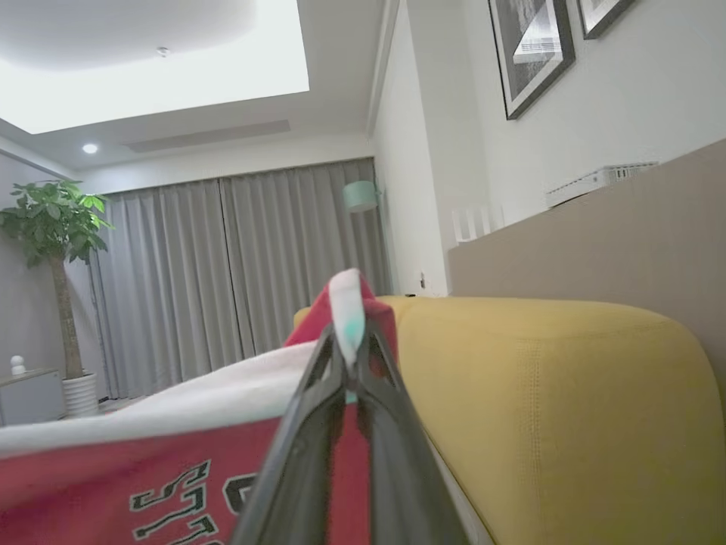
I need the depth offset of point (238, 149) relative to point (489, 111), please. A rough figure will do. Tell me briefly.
Point (238, 149) sits 6 ft further back.
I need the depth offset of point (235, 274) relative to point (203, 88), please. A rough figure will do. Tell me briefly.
Point (235, 274) sits 3 ft further back.
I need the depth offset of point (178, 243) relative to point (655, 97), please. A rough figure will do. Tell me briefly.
Point (178, 243) sits 9 ft further back.
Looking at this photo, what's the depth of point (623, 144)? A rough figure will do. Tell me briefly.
Maybe 3 ft.
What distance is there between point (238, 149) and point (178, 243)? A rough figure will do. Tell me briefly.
I'd say 4 ft.
